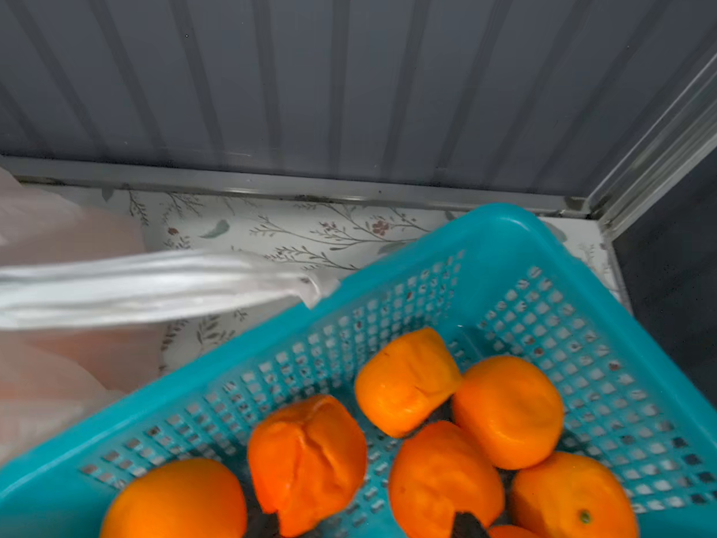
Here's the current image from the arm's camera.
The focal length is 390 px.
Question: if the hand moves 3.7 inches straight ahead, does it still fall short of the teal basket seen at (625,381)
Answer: Yes

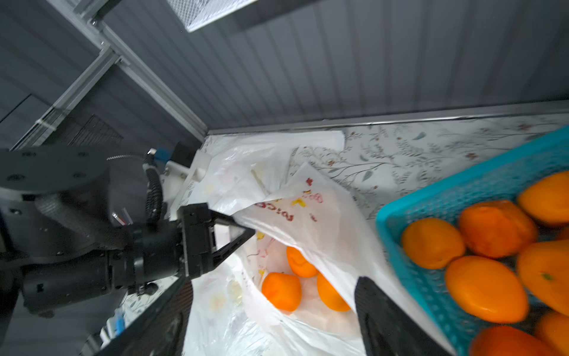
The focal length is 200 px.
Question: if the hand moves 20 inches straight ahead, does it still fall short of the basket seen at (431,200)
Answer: No

